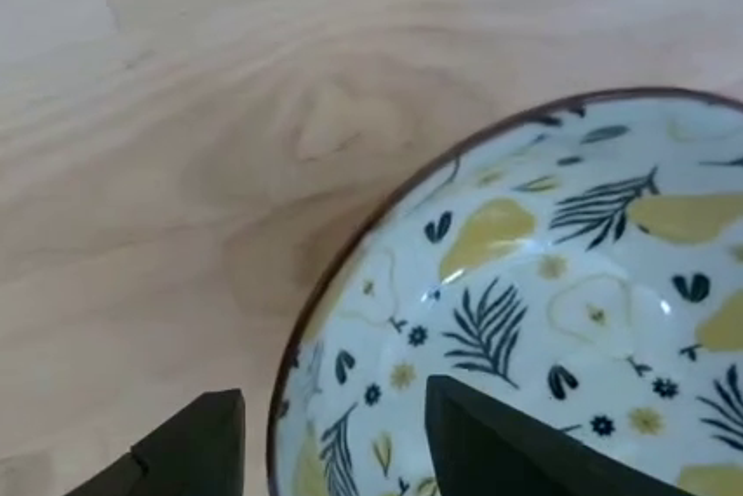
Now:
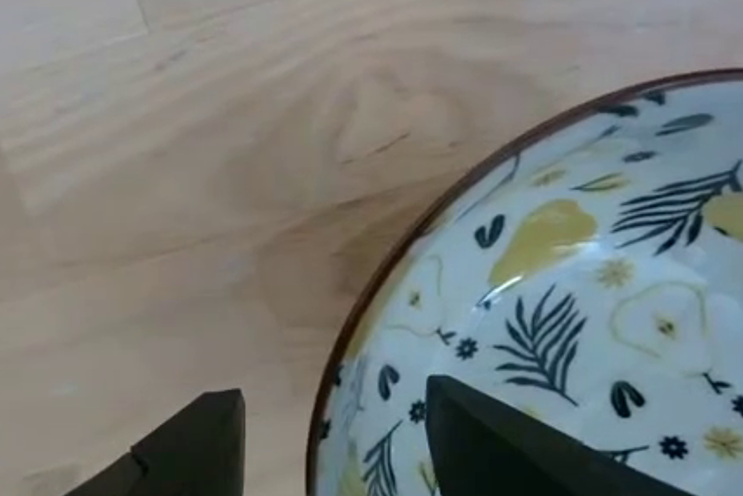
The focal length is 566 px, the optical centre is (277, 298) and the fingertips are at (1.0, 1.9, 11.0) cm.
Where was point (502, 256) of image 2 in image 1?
[450, 250]
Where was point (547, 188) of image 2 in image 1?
[488, 188]
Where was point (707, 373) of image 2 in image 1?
[631, 357]
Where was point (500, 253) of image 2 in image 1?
[448, 247]
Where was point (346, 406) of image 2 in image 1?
[303, 388]
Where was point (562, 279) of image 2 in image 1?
[505, 271]
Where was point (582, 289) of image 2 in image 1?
[522, 281]
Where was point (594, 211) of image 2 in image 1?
[532, 209]
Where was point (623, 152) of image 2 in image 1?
[554, 157]
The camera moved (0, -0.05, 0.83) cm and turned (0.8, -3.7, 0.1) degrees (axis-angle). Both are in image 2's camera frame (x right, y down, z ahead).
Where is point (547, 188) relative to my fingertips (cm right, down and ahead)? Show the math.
In image 1: (488, 188)
Lens distortion: small, but the point shifts too little to triangulate reliably
Depth by eye ≈ 11.3 cm
Right of the camera = (x - centre x) * depth / focal length = (547 - 277) * 11.3 / 566 = 5.4 cm
Down from the camera = (y - centre y) * depth / focal length = (188 - 298) * 11.3 / 566 = -2.2 cm
Offset = (right, down, depth) - fingertips = (5.4, -2.2, 11.3) - (1.0, 1.9, 11.0) = (4.4, -4.1, 0.3) cm
Would closing now pinch that exact spot? no
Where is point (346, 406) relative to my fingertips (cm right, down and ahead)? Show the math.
In image 1: (303, 388)
Lens distortion: small
With the camera's turn undone = (303, 388) rotated by (-0.8, 3.7, -0.1) degrees = (340, 397)
Shift in y = 397 - 406 = -9 px, too small to triangulate
Depth by eye ≈ 10.7 cm
Right of the camera = (x - centre x) * depth / focal length = (346 - 277) * 10.7 / 566 = 1.3 cm
Down from the camera = (y - centre y) * depth / focal length = (406 - 298) * 10.7 / 566 = 2.0 cm
Offset = (right, down, depth) - fingertips = (1.3, 2.0, 10.7) - (1.0, 1.9, 11.0) = (0.3, 0.1, -0.3) cm
Would closing now pinch that exact spot? yes
